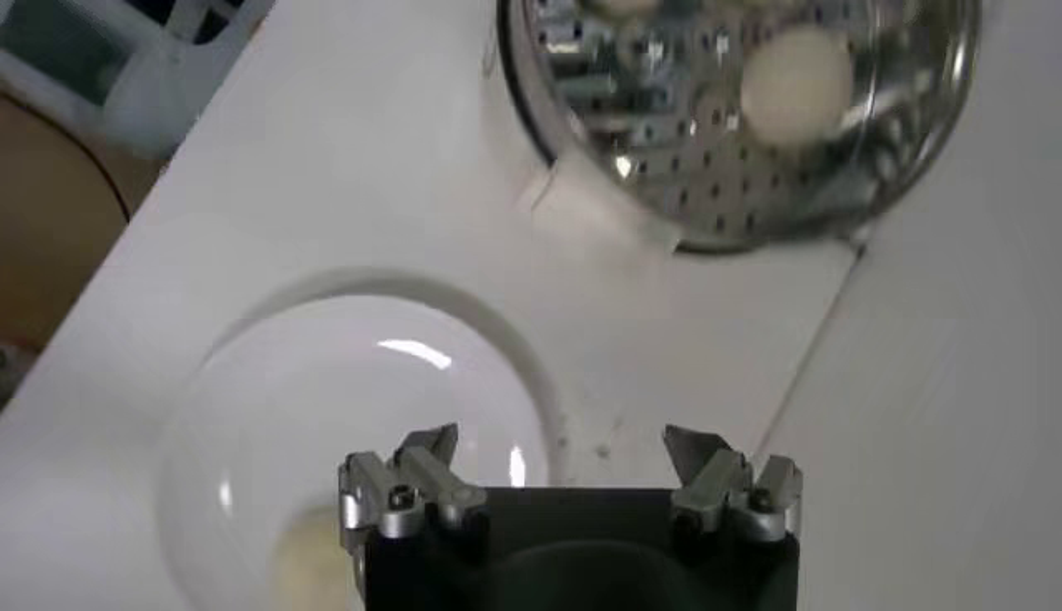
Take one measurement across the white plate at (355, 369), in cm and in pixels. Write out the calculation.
Real size ≈ 29.6 cm
Edges: (156, 512), (504, 357)
Apparent size = √((504 − 156)² + (512 − 357)²) = 381 px
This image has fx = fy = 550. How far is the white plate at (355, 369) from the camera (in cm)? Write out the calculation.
Distance = focal length × real size ÷ apparent size = 550 × 29.6 ÷ 381 = 42.7 cm
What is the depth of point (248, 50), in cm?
44.4
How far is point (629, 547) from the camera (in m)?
0.14
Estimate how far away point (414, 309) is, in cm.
45.3
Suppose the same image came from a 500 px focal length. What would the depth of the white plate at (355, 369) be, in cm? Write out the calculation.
Distance = focal length × real size ÷ apparent size = 500 × 29.6 ÷ 381 = 38.8 cm
